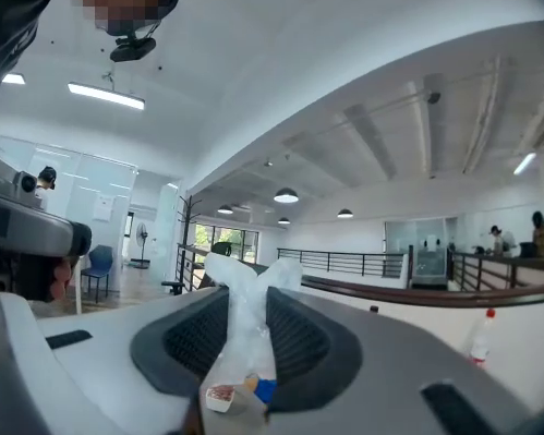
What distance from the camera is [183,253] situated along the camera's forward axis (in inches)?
80.86

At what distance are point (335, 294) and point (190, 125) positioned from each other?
416.2 cm

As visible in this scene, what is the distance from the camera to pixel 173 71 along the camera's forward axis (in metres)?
1.84

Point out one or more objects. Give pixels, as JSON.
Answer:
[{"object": "white crinkled plastic wrapper", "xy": [248, 325]}]

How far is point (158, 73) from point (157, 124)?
1.28 meters

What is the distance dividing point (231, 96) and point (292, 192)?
7.432ft

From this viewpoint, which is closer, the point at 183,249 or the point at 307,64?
the point at 307,64

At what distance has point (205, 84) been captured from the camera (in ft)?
7.33

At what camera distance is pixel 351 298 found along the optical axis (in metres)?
0.63

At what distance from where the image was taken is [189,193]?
337.1 cm

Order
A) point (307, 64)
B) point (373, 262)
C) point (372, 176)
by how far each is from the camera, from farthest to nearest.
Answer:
point (373, 262) → point (372, 176) → point (307, 64)

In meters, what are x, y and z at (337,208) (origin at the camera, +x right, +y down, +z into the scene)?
(2.720, -0.342, 6.694)

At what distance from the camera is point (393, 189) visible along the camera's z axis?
17.467 ft

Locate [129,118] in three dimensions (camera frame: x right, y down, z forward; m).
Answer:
(-2.962, -2.116, 2.296)

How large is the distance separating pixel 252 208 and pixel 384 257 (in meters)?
5.51

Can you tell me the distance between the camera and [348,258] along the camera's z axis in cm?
648.0

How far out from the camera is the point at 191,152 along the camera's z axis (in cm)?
339.1

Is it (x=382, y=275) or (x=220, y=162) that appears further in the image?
(x=382, y=275)
